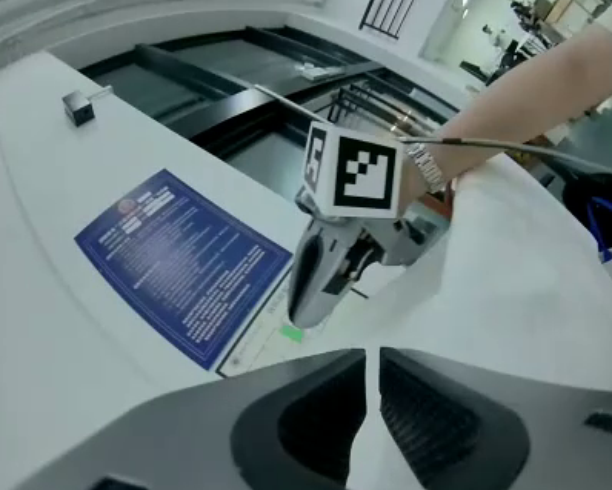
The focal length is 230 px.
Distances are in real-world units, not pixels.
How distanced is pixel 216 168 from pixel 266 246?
12.28 inches

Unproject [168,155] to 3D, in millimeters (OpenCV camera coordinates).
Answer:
(-434, -262, 680)

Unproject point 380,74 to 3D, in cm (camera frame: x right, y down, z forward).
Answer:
(96.1, -253.6, 281.7)

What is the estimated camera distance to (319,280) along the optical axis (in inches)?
8.40

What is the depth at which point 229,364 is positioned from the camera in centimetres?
42.1

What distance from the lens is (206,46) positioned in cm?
254.4

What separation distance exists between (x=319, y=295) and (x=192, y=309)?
0.357 m

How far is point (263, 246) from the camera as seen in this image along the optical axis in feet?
1.860

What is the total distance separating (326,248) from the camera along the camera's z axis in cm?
21.8

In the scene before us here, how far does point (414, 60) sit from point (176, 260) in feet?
14.115

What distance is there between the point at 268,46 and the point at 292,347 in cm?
397.5

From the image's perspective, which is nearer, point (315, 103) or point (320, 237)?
point (320, 237)

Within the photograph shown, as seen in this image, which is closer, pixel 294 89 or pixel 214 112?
pixel 214 112

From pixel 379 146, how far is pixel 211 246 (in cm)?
47.3

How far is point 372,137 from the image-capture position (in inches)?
6.28

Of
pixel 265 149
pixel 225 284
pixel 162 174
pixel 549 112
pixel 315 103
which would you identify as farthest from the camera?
pixel 315 103

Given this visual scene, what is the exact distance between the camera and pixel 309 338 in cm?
46.8

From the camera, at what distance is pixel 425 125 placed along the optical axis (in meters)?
1.908

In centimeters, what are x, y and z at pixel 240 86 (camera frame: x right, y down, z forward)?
(-54.3, -115.5, 157.1)

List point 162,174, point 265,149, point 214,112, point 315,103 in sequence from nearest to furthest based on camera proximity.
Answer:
1. point 162,174
2. point 214,112
3. point 265,149
4. point 315,103

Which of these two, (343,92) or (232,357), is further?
(343,92)

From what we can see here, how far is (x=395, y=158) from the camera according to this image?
0.167 metres

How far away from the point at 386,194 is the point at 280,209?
48.9 centimetres
